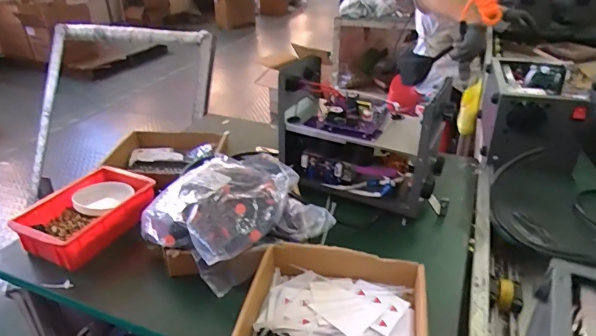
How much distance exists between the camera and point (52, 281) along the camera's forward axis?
62.7cm

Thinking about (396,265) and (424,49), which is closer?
(396,265)

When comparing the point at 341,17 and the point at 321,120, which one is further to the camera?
the point at 341,17

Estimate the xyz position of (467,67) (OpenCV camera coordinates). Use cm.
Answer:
(65.7, -38.7, 167.0)

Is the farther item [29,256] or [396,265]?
[29,256]

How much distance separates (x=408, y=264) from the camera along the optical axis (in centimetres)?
59.1

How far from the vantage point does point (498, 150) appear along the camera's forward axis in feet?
3.03

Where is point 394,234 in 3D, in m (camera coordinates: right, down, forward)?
(0.160, 0.110, 0.718)

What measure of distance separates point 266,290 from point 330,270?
0.313ft

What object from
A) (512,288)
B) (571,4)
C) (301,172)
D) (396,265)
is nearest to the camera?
(396,265)

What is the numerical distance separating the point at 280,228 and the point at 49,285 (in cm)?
34.5

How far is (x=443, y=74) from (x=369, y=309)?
5.328 feet

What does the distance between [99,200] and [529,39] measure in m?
2.28

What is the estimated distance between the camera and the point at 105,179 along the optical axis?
0.80 metres

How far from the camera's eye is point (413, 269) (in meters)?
0.59

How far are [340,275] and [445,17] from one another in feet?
4.96

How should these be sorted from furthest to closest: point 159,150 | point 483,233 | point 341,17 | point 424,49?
point 341,17, point 424,49, point 159,150, point 483,233

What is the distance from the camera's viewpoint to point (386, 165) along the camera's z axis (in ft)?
2.68

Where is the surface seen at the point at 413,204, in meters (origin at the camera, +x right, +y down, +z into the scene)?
(0.202, 0.063, 0.757)

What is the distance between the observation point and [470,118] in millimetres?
1587

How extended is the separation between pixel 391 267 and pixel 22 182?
98.40 inches

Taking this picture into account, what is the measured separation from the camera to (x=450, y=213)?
769 millimetres

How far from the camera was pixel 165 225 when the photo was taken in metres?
0.62
